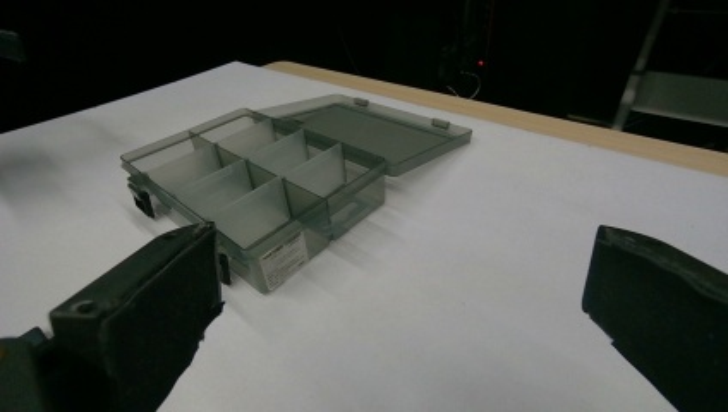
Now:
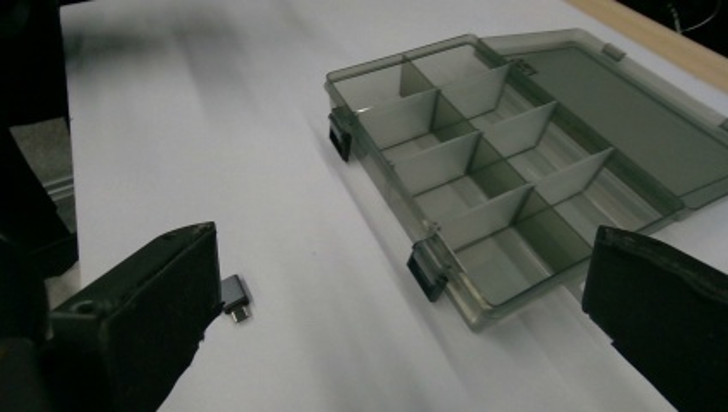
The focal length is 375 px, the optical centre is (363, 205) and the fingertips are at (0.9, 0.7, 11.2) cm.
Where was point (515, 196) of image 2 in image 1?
[273, 188]
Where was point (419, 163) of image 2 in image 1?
[198, 189]
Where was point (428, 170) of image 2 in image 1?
[213, 196]
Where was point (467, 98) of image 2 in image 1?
[239, 143]
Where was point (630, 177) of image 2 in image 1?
[359, 158]
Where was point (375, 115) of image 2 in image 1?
[161, 170]
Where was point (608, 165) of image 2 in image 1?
[347, 157]
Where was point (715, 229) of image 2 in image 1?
[435, 180]
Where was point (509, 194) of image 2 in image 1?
[264, 187]
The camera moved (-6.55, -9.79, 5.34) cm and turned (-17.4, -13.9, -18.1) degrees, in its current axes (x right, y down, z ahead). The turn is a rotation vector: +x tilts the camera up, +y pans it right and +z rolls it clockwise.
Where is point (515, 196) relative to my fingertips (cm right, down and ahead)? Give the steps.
In image 1: (273, 188)
Lens distortion: small
Without the rotation = (273, 188) rotated by (17.4, 13.9, 18.1) degrees = (391, 57)
Shift in y = 57 - 196 = -139 px
Pixels from centre = 57 - 205 = -148 px
Depth = (focal length · move down - pixels from centre · move ahead) / shift = (375 · (-9.79) - (-148) · 5.34) / (-139) = (-3671.25 - (-790.32)) / (-139) = -2880.93 / (-139) = 20.7 cm
Right of the camera = (x - centre x) · depth / focal length = (515 - 363) · 20.7 / 375 = 8.4 cm
Down from the camera = (y - centre y) · depth / focal length = (196 - 205) · 20.7 / 375 = -0.5 cm
From the fingertips = (right, down, depth) - fingertips = (8.4, -0.5, 20.7) - (0.9, 0.7, 11.2) = (7.5, -1.2, 9.5) cm
Would closing now pinch that exact spot? no
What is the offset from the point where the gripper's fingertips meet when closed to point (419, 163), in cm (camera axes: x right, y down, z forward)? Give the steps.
In image 1: (198, 189)
Lens distortion: small
Without the rotation = (198, 189) rotated by (17.4, 13.9, 18.1) degrees = (320, 38)
Shift in y = 38 - 163 = -125 px
Pixels from centre = 38 - 205 = -167 px
Depth = (focal length · move down - pixels from centre · move ahead) / shift = (375 · (-9.79) - (-167) · 5.34) / (-125) = (-3671.25 - (-891.78)) / (-125) = -2779.47 / (-125) = 22.2 cm
Right of the camera = (x - centre x) · depth / focal length = (419 - 363) · 22.2 / 375 = 3.3 cm
Down from the camera = (y - centre y) · depth / focal length = (163 - 205) · 22.2 / 375 = -2.5 cm
From the fingertips = (right, down, depth) - fingertips = (3.3, -2.5, 22.2) - (0.9, 0.7, 11.2) = (2.4, -3.2, 11.0) cm
Would closing now pinch that exact spot? no
